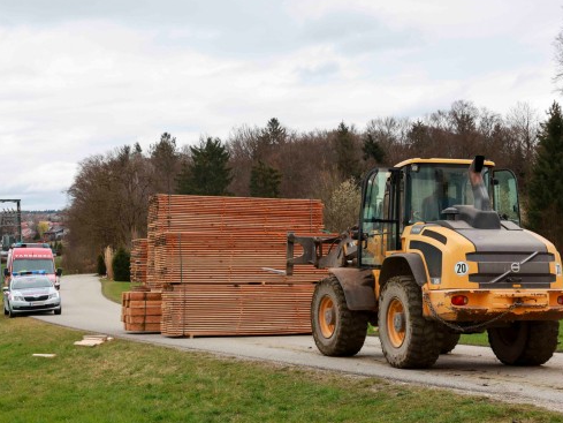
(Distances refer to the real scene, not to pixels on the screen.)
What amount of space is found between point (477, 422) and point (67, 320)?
22.6 metres

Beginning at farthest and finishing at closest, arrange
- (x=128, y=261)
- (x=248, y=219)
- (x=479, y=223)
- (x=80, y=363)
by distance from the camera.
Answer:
(x=128, y=261)
(x=248, y=219)
(x=80, y=363)
(x=479, y=223)

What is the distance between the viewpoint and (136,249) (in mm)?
25249

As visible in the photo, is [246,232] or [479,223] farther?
[246,232]

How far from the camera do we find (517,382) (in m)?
11.7

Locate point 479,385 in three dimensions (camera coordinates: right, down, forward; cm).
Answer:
(251, 220, 1140)

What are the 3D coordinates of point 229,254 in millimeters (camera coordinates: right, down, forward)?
(-1263, 1038, 21710)

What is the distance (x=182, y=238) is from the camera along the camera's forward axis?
21.3 m

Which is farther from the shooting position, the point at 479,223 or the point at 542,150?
the point at 542,150

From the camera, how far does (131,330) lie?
23359 millimetres

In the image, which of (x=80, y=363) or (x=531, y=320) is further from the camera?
(x=80, y=363)

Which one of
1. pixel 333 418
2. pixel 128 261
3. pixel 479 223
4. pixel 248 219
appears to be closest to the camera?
pixel 333 418

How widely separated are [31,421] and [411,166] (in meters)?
6.81

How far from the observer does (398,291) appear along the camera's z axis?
43.3 feet

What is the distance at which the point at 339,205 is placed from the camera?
62.7m

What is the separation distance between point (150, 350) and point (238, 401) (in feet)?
20.3

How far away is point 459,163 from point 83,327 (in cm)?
1563

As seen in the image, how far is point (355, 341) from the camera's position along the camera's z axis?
50.0 ft

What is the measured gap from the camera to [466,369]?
13.6 m

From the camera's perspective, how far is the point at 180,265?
21.2m

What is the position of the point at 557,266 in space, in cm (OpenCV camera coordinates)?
(386, 77, 1257)

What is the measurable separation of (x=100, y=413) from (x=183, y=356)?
4084 millimetres

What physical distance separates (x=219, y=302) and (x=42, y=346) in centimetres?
466
